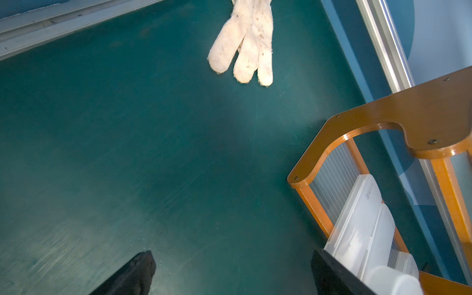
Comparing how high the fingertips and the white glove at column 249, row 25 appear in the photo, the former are lower.
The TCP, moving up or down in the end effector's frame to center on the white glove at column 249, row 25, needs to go 6 in up.
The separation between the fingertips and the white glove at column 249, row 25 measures 11 in.
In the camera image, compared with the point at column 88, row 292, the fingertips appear higher.
